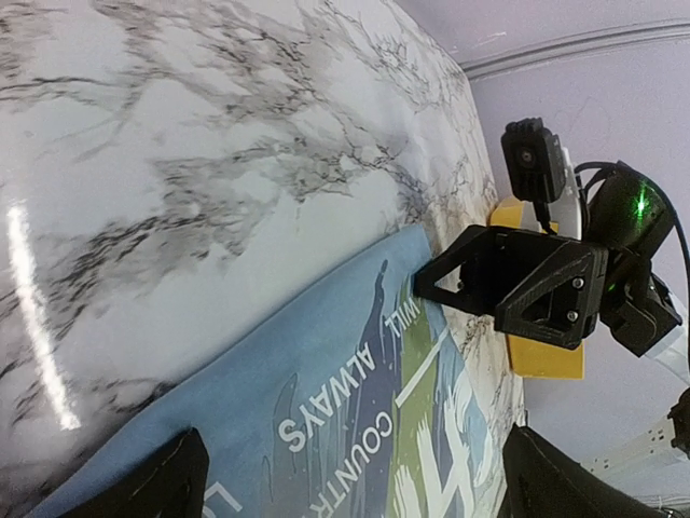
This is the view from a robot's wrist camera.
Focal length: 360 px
The blue cloth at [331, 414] lies to the gripper's left.
Along where the gripper points, the separation between its tips and the blue cloth is 5.3 cm.
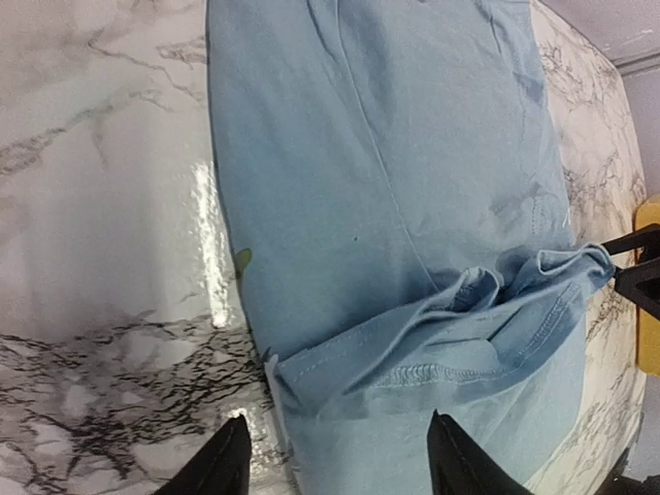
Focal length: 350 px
The blue cloth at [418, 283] lies to the gripper's right.
Along where the gripper points, the separation between its tips and the blue cloth is 8.4 cm.
